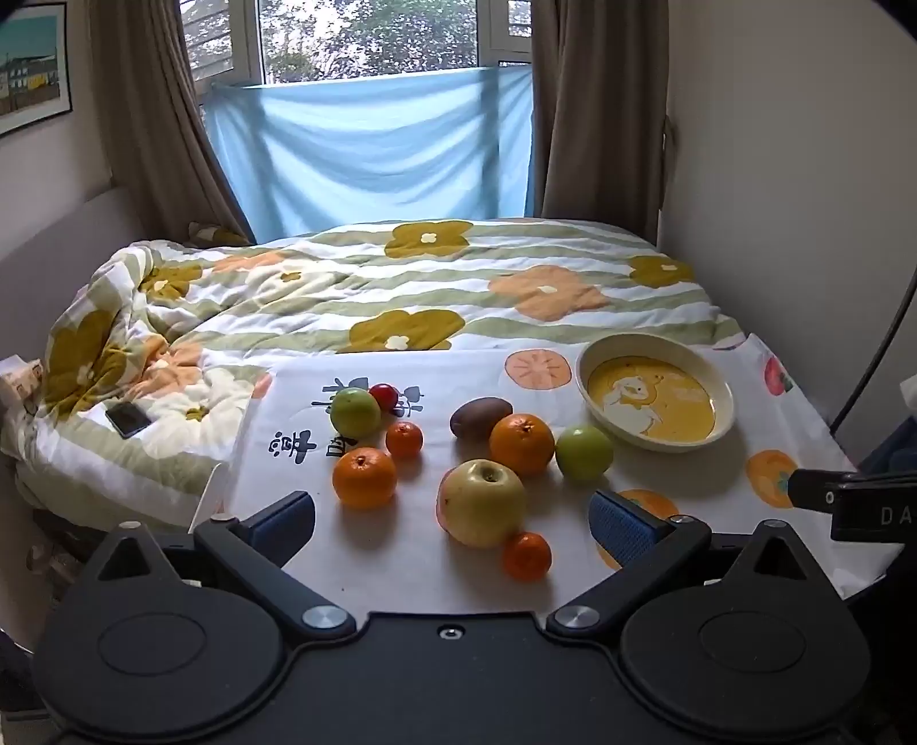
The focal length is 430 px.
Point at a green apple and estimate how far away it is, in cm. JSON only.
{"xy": [584, 454], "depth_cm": 37.0}
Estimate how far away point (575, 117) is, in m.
1.248
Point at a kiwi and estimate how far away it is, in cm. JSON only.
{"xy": [475, 417], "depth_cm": 41.6}
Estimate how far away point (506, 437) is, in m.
0.382
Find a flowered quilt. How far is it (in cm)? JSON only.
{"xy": [179, 332], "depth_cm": 98.3}
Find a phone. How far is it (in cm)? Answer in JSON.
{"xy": [125, 415], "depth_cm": 75.1}
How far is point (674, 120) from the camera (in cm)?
115.8
